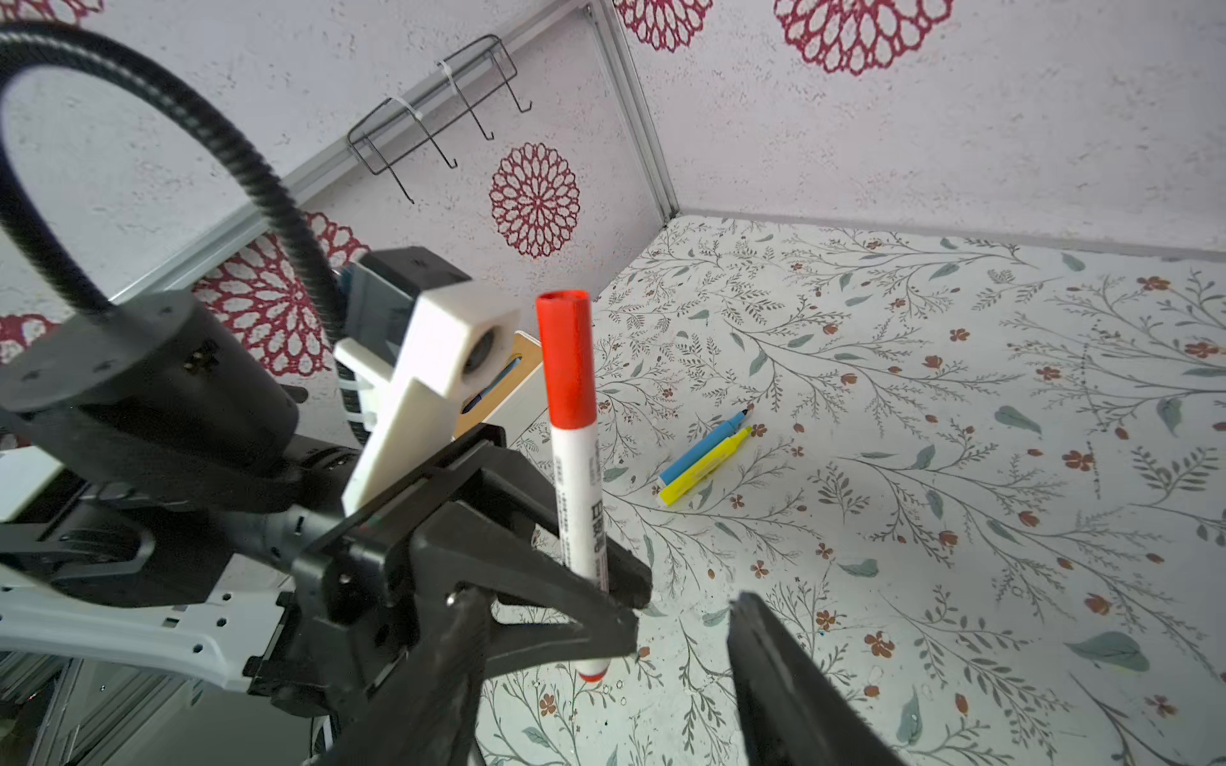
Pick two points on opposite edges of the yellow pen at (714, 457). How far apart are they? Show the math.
Real size ≈ 11.4 cm
Edges: (663, 500), (749, 429)
Size in the image = √((749 − 663)² + (500 − 429)²) = 112 px
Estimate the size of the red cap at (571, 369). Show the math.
Real size ≈ 3.9 cm
Edges: (562, 291), (578, 428)
Size in the image = √((578 − 562)² + (428 − 291)²) = 138 px
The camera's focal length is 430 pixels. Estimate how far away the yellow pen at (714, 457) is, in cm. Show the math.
Depth = focal length × real size ÷ size in the image = 430 × 11.4 ÷ 112 = 43.8 cm
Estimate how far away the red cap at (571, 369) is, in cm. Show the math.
Depth = focal length × real size ÷ size in the image = 430 × 3.9 ÷ 138 = 12.2 cm
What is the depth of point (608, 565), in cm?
16.2
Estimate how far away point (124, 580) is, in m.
0.188
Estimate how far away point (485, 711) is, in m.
0.393
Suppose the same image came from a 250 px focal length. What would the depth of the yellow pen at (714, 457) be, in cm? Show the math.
Depth = focal length × real size ÷ size in the image = 250 × 11.4 ÷ 112 = 25.4 cm
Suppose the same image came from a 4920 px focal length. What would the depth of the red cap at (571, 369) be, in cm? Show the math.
Depth = focal length × real size ÷ size in the image = 4920 × 3.9 ÷ 138 = 139.0 cm
